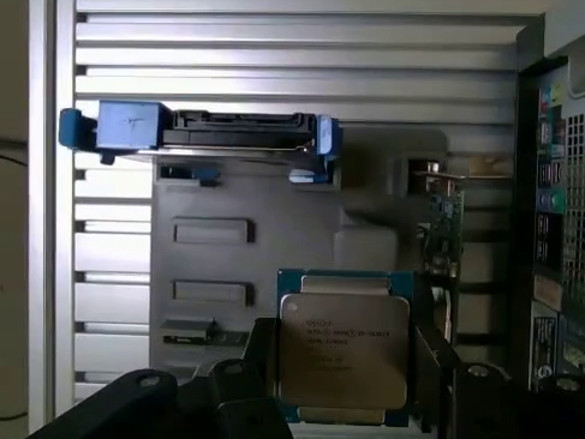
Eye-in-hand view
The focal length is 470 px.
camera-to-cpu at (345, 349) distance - 5.5 inches
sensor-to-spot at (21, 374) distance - 51.5 inches
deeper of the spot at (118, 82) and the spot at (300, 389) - the spot at (118, 82)
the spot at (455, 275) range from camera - 10.6 inches
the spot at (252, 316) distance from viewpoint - 14.1 inches
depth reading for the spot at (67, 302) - 14.7 inches
